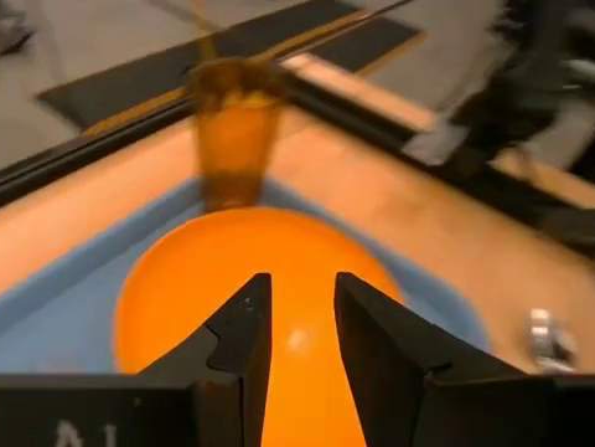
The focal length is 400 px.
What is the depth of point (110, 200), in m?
0.473
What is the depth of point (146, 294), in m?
0.362
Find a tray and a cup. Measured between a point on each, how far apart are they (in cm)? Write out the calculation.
Tray: at (37, 330), depth ≈ 35.1 cm
Cup: at (236, 88), depth ≈ 38.0 cm
Offset across the image ≈ 28.1 cm
Depth offset = 38.0 − 35.1 = 2.9 cm
Distance = √(offset across the image² + depth offset²) = √(28.1² + 2.9²) = 28.2 cm
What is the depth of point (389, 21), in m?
3.399
